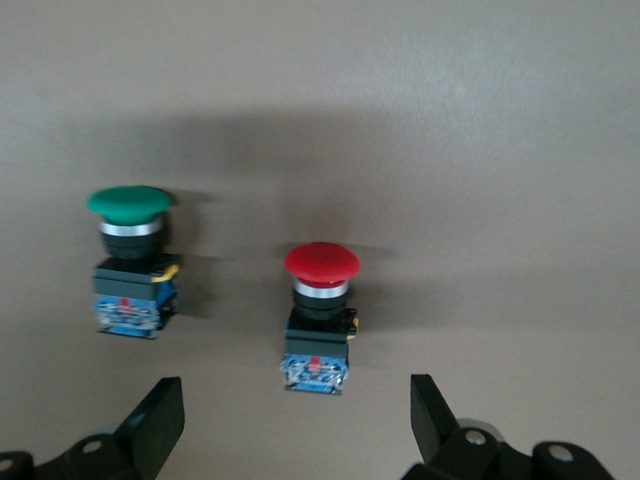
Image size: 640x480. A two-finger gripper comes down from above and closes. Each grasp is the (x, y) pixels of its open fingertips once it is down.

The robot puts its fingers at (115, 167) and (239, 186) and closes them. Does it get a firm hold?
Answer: No

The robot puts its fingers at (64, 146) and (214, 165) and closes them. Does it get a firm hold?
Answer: No

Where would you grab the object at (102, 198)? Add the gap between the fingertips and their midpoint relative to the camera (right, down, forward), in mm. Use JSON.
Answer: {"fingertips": [[95, 250], [196, 264]], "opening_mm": 61, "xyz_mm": [-103, 9, 225]}

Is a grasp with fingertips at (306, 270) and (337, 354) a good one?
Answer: No

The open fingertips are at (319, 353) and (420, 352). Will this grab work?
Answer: No

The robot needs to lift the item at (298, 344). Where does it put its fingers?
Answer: [[271, 307], [375, 312]]

